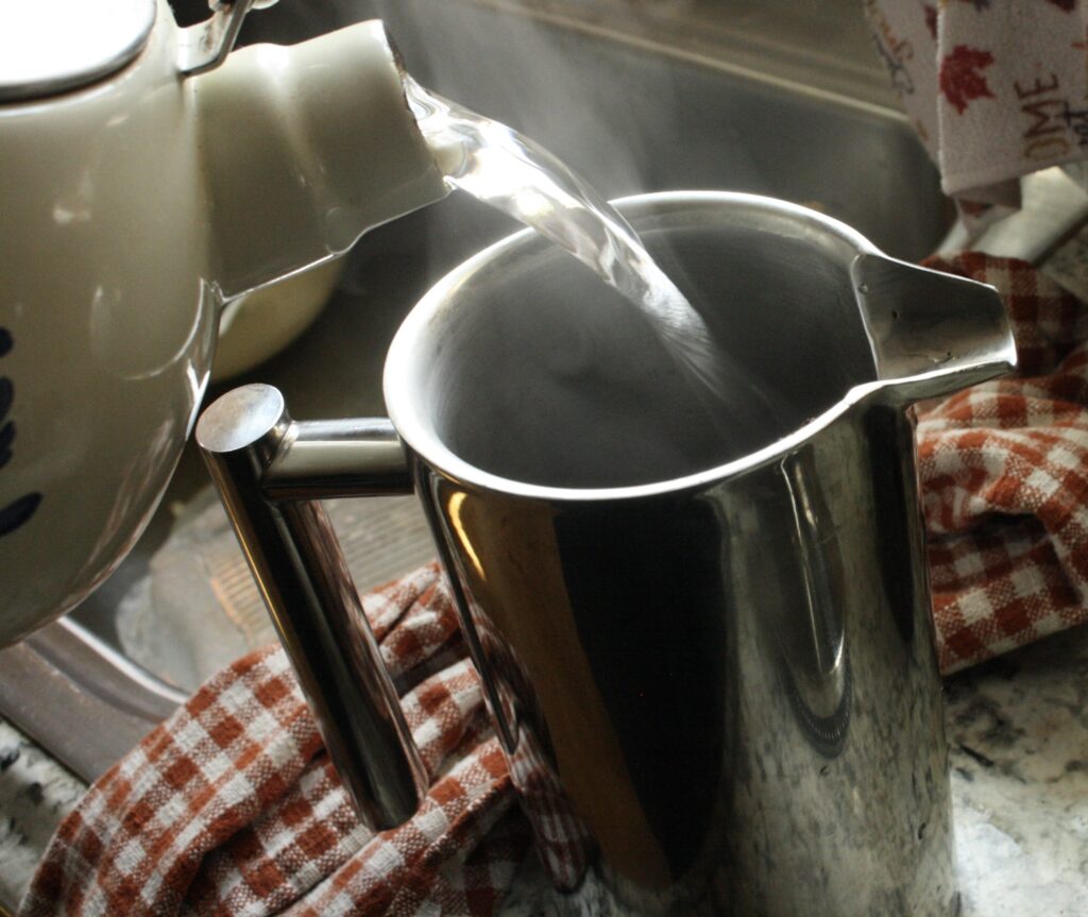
30 inches — is the teapot spout located at (307, 153) closer than that to the camera? (yes/no) yes
20 inches — is the point at (4, 48) closer than that to the camera? (yes/no) yes
35 inches — is the point at (528, 413) closer than that to the camera? (yes/no) yes
